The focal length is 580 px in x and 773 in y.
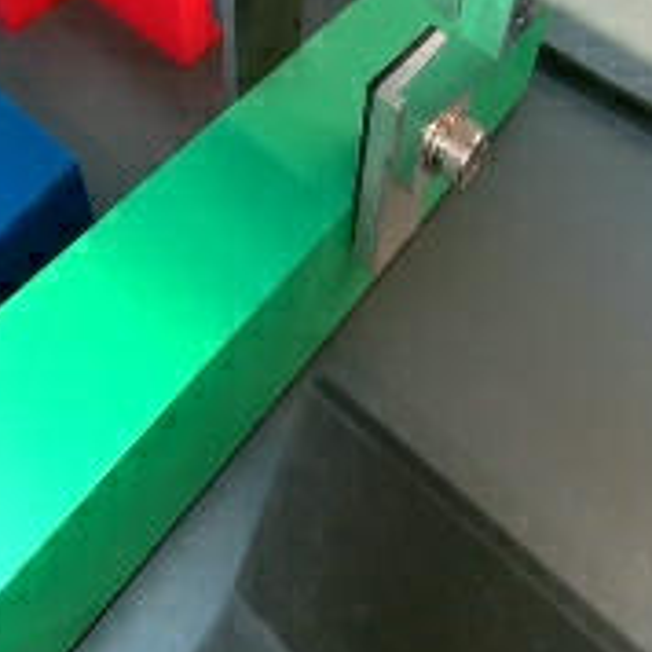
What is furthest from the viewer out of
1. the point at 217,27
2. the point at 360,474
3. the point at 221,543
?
the point at 217,27

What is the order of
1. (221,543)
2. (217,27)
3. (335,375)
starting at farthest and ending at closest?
(217,27) → (335,375) → (221,543)

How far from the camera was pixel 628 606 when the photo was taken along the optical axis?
135 millimetres

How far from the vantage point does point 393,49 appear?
0.17 m

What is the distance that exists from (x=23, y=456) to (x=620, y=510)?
13.5cm

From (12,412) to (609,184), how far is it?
182mm

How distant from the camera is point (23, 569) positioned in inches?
3.97

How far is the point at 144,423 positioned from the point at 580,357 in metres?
0.12

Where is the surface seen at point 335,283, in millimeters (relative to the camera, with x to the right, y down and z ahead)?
(2, -9, 158)

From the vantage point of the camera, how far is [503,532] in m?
0.10

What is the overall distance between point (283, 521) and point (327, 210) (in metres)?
0.06

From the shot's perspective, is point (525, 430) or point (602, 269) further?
point (602, 269)

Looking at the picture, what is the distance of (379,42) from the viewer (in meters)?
0.17

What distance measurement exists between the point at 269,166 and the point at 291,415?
0.05 m

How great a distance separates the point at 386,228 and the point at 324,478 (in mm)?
54

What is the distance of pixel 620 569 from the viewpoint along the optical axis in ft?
0.45

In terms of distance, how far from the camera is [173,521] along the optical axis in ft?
0.45

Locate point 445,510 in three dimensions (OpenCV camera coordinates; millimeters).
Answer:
(20, 24, 102)

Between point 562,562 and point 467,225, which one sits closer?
point 562,562

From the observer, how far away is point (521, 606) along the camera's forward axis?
9.9 cm

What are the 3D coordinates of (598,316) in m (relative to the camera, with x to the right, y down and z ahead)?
(0.077, -0.002, 0.169)

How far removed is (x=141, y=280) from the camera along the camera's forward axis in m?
0.13

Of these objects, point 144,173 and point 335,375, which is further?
point 144,173
